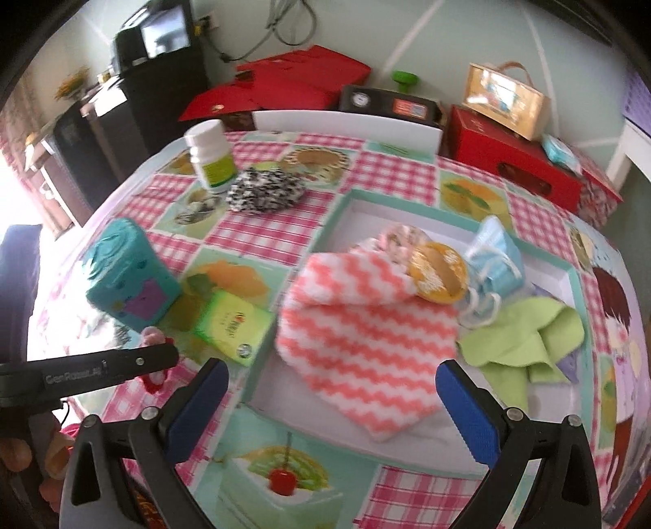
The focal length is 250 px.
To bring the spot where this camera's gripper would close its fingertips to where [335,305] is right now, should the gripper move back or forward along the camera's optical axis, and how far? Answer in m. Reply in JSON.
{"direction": "forward", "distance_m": 0.028}

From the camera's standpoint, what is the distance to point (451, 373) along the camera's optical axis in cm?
9.0

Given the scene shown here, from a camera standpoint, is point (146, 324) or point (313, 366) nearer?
point (313, 366)

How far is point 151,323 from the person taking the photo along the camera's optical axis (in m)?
0.197

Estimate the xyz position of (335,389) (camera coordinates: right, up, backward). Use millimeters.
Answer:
(4, -70, -160)

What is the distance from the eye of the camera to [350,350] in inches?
6.67

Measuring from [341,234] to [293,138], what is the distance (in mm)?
270

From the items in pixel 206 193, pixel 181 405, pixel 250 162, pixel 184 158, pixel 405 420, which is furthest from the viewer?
pixel 184 158

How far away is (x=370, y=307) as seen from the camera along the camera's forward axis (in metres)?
0.171

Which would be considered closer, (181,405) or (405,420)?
(181,405)

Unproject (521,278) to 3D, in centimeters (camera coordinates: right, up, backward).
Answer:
(17.9, 0.8, -18.4)

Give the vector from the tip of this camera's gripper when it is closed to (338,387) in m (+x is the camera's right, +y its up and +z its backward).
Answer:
(0.005, -0.032, -0.031)

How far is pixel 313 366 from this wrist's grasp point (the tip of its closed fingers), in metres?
0.035

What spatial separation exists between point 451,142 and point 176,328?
1.950ft

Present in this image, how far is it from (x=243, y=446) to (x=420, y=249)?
0.200 metres

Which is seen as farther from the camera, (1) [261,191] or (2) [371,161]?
(2) [371,161]

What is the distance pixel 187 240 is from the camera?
265 mm

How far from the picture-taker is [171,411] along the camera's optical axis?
0.209 ft

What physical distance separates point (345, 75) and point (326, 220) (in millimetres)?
468

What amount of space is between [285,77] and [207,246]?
0.400 metres

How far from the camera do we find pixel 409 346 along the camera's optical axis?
0.177 metres

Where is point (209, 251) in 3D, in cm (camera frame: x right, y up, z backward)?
(-13.3, 3.9, -25.2)

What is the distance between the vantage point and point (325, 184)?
1.009 ft

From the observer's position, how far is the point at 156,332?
6.27 inches

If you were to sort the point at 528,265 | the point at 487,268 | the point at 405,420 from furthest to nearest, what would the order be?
the point at 528,265 > the point at 487,268 > the point at 405,420

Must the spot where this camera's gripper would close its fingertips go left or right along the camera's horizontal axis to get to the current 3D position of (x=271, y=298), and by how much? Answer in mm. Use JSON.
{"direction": "left", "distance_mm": 52}

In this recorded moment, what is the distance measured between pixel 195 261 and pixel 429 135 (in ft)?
1.421
